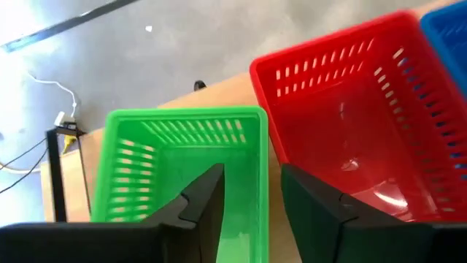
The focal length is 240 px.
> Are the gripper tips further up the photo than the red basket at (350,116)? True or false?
False.
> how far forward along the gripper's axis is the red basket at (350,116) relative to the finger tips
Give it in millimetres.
104 millimetres.
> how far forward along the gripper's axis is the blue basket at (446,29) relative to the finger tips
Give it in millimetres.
93 millimetres.
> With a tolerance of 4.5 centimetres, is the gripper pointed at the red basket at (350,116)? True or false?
false
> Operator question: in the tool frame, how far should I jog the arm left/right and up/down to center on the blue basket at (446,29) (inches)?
Shift 5.7 inches to the right and 2.7 inches up.
